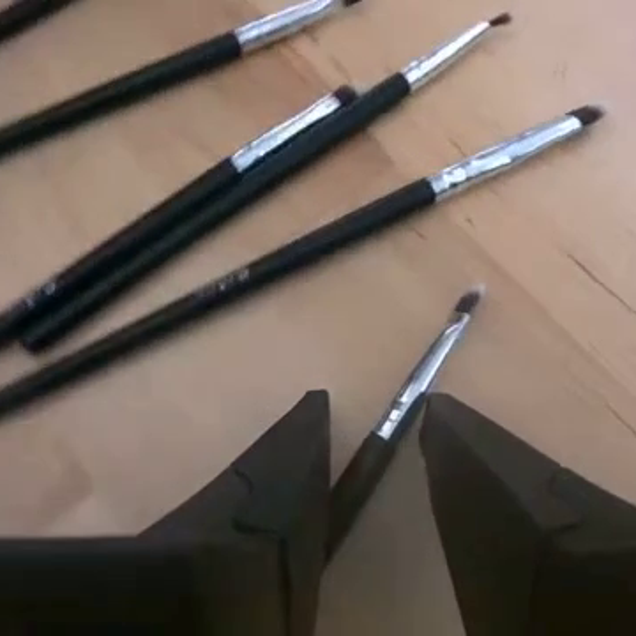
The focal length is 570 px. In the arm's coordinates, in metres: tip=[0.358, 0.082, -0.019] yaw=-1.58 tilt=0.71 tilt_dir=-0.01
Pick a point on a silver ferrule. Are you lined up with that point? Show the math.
Silver ferrule: pixel (504, 156)
Spot straight below the gripper: (383, 419)
Error right in the image ≈ 0.029 m
Error up in the image ≈ 0.060 m
Image right, in the arm's axes = (cos(yaw), sin(yaw)) = (cos(-1.58), sin(-1.58)) = (-0.009, -1.000)
Image up, in the arm's axes = (-sin(yaw), cos(yaw)) = (1.000, -0.009)
Move = error right × image right + error up × image up = 0.029 × (-0.009, -1.000) + 0.060 × (1.000, -0.009) = (0.060, -0.030) m
Goal = tip + move = (0.358, 0.082) + (0.060, -0.030) = (0.418, 0.052) m
Distance to move = √(0.060² + (-0.030)²) = 0.067 m
Lined up (within 0.02 m)? 0.067 ≥ 0.02, so no
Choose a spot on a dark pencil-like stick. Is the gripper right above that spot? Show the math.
Dark pencil-like stick: pixel (281, 264)
Spot straight below the gripper: (383, 419)
Error right in the image ≈ -0.020 m
Error up in the image ≈ 0.032 m
Image right, in the arm's axes = (cos(yaw), sin(yaw)) = (cos(-1.58), sin(-1.58)) = (-0.009, -1.000)
Image up, in the arm's axes = (-sin(yaw), cos(yaw)) = (1.000, -0.009)
Move = error right × image right + error up × image up = -0.020 × (-0.009, -1.000) + 0.032 × (1.000, -0.009) = (0.032, 0.020) m
Goal = tip + move = (0.358, 0.082) + (0.032, 0.020) = (0.390, 0.102) m
Distance to move = √(0.032² + 0.020²) = 0.038 m
Lined up (within 0.02 m)? 0.038 ≥ 0.02, so no
